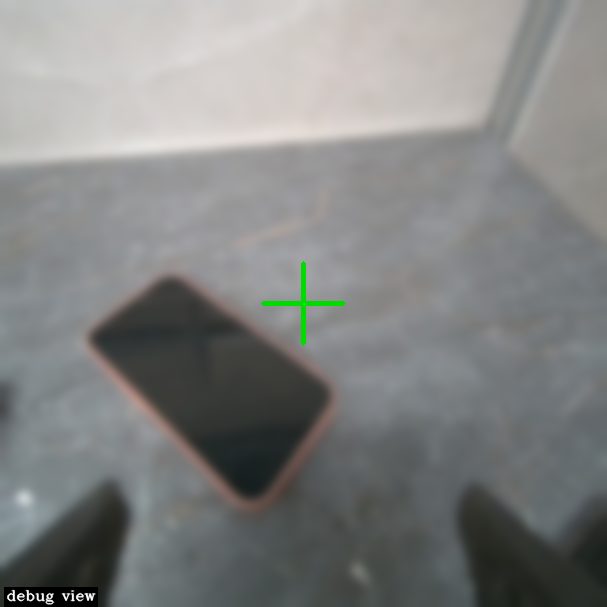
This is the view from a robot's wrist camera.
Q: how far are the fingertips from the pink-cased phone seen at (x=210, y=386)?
4.1 inches

